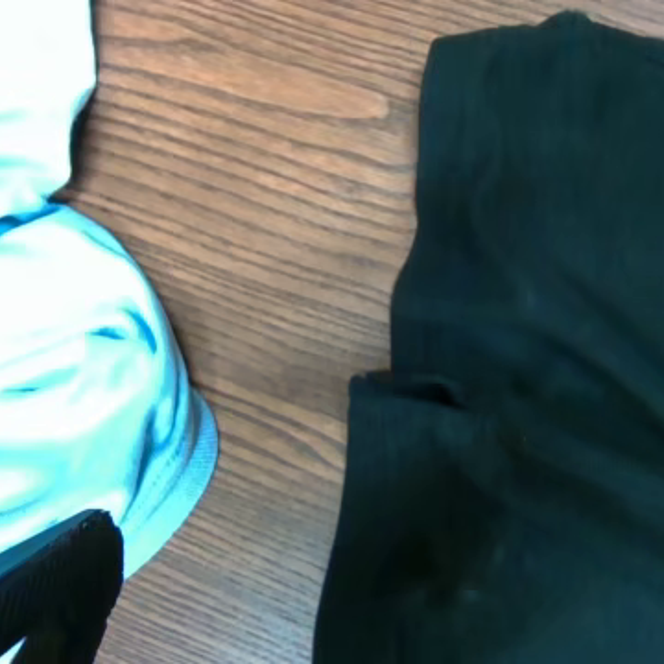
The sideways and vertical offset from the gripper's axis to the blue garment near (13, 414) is 14.4 centimeters to the left and 4.9 centimeters down.
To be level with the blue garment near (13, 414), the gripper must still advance 10.9 centimeters.
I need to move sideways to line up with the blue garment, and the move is 14.4 centimeters to the left.
